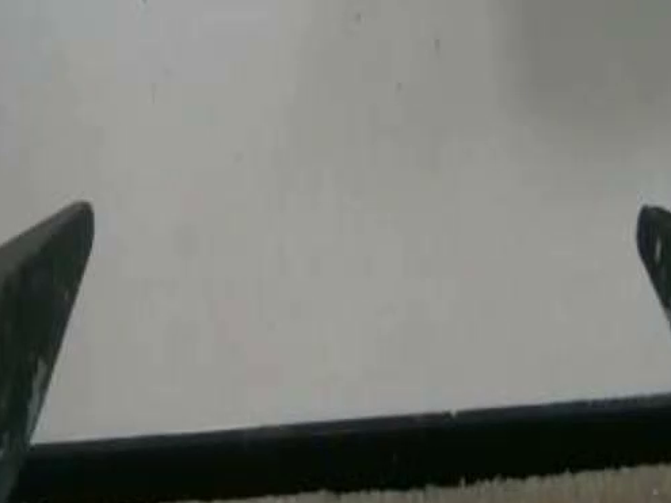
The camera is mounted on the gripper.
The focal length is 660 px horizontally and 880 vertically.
Between the spot at (44, 330) and the spot at (14, 88), what's closest to the camera?
(A) the spot at (44, 330)
(B) the spot at (14, 88)
A
depth from camera for the spot at (664, 166)
(A) 48.5 inches
(B) 20.1 inches
(C) 31.2 inches
(D) 13.0 inches
B
need distance the spot at (384, 217) to the spot at (44, 330)
(A) 16.9 inches
(B) 26.6 inches
A
I'm wondering how far the spot at (612, 122) is from the spot at (14, 88).
(A) 17.5 inches
(B) 36.8 inches
A
Estimate the distance between the camera and the spot at (174, 244).
(A) 13.1 inches
(B) 8.3 inches
(C) 33.1 inches
(D) 20.8 inches
D
Guess how far the spot at (612, 122) is from the lens.
(A) 19.5 inches
(B) 4.0 inches
(C) 8.9 inches
(D) 42.9 inches
A
Estimate the camera's range to the spot at (384, 217).
(A) 20.6 inches
(B) 12.3 inches
A
